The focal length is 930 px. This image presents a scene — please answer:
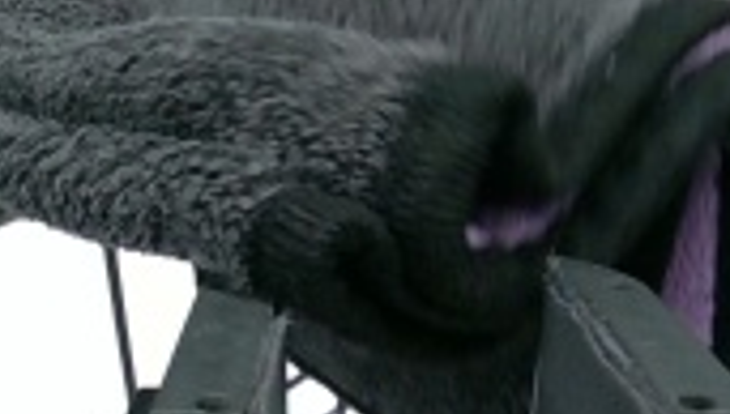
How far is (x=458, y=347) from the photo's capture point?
0.12m

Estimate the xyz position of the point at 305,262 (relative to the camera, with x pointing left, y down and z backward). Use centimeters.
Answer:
(0.8, 0.7, -11.8)

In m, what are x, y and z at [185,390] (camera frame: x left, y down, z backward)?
(0.014, 0.015, -0.074)

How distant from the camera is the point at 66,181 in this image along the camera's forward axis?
0.433ft

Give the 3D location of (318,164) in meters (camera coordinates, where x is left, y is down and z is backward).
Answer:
(0.006, -0.005, -0.122)

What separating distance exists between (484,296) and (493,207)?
13mm

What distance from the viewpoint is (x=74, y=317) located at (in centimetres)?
51.7

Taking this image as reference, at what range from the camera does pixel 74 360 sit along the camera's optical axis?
0.49 m

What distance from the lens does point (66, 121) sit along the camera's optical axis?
137mm

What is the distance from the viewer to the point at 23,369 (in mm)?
480

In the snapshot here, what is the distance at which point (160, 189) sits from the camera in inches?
4.95

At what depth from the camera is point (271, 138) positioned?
0.12 meters

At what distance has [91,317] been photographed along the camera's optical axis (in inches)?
20.36
